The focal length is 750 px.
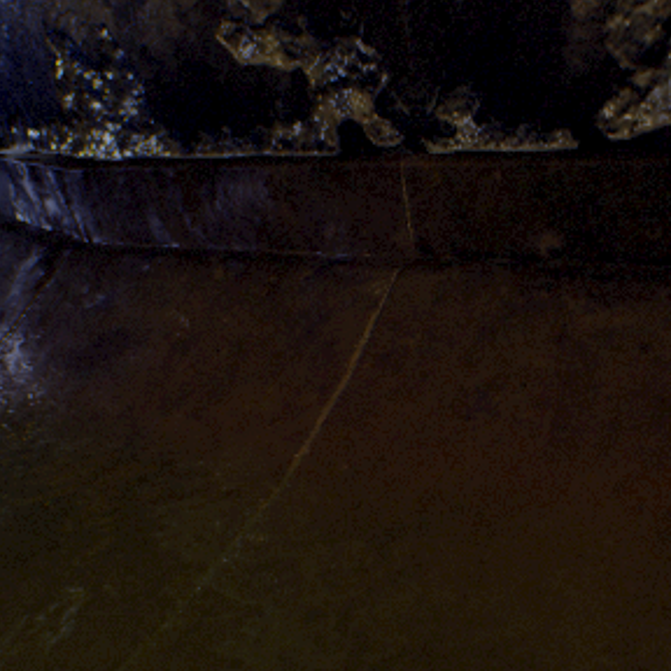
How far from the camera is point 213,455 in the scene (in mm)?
1716

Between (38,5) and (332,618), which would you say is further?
(38,5)

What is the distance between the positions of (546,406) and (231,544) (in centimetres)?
67

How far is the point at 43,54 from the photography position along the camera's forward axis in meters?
2.65

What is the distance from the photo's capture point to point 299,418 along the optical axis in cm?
169

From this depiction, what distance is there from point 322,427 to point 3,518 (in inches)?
28.3

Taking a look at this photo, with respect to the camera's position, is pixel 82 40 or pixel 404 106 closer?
pixel 404 106

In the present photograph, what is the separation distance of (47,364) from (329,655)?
4.52 feet

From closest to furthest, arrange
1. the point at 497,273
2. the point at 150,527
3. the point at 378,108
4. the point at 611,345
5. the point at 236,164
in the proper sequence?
the point at 611,345 < the point at 150,527 < the point at 497,273 < the point at 378,108 < the point at 236,164

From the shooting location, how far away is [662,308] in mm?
1452

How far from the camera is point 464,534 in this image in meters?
1.30

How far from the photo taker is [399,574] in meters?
1.26

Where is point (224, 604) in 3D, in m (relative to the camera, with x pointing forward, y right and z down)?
(1.33, -0.19, 0.48)

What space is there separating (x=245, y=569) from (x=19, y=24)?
207 centimetres

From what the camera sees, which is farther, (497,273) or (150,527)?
(497,273)

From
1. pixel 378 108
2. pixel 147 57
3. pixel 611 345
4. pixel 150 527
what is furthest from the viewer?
pixel 147 57

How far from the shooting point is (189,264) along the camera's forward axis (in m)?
2.26

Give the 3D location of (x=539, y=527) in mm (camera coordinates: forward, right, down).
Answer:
(1250, 361, 343)

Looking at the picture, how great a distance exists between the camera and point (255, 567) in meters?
1.39

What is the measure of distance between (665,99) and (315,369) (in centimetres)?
98

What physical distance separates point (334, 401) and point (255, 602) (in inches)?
20.2

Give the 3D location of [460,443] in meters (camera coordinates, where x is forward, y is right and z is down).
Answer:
(1.46, 0.25, 0.22)

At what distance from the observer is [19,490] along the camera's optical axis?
183 cm
